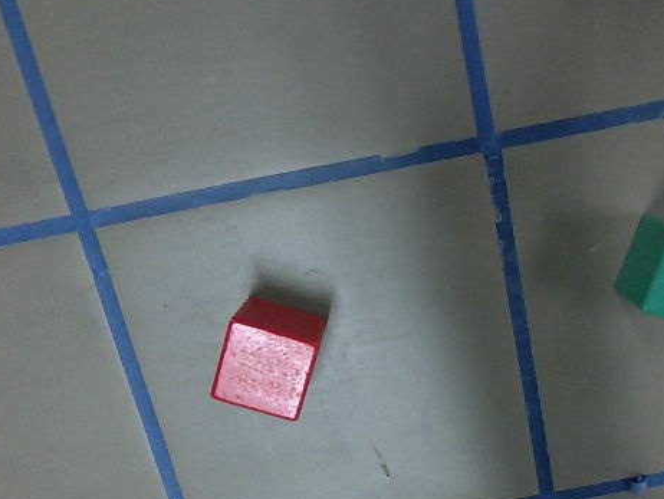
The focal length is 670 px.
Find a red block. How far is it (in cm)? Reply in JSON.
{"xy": [272, 341], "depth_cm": 35.6}
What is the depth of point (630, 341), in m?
0.421
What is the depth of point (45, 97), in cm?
36.2
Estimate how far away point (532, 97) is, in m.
0.375
